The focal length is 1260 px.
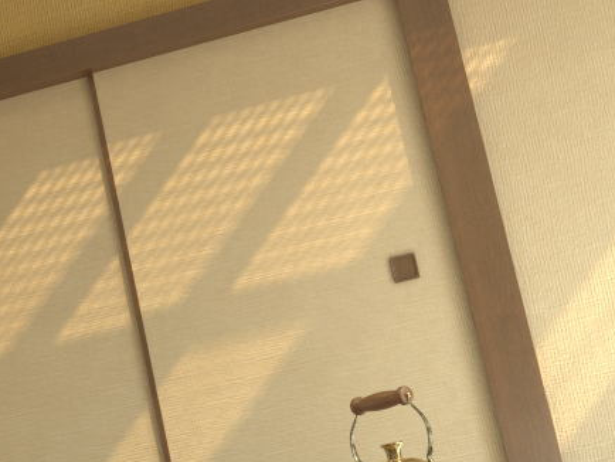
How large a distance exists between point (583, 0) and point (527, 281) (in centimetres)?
110

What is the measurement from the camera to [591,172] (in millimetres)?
4799

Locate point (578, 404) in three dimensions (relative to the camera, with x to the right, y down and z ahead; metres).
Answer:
(1.01, 0.65, 4.70)

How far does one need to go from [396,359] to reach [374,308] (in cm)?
21

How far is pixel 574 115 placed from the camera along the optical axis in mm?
4836

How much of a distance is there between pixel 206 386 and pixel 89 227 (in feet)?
2.67

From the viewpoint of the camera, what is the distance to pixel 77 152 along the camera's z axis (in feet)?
16.9

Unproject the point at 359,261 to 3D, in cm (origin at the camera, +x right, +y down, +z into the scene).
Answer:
(20, 12, 489)

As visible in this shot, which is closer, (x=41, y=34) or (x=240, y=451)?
(x=240, y=451)

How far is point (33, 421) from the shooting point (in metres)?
5.02

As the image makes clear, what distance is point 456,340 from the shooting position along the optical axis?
15.7ft

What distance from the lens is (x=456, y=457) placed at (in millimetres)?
4739

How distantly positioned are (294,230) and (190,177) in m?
0.48

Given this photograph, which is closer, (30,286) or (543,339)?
(543,339)

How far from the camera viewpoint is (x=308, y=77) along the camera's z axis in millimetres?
5014

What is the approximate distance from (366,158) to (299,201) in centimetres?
31

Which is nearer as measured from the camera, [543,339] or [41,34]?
[543,339]

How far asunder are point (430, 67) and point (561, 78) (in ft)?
1.65

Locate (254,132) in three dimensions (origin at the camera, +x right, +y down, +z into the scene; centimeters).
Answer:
(-21, -39, 502)

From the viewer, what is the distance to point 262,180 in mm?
4985

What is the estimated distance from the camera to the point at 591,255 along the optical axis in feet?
15.6
